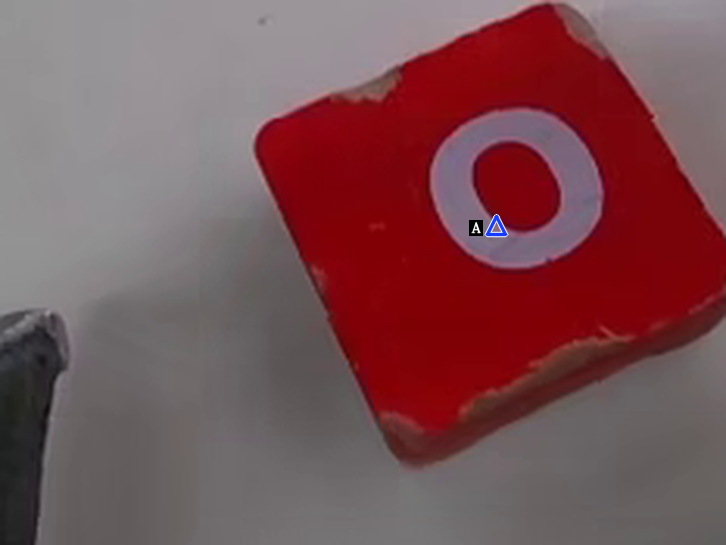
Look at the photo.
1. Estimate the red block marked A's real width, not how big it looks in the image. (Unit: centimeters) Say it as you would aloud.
three centimetres
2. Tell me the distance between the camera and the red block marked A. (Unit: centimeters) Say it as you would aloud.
ten centimetres
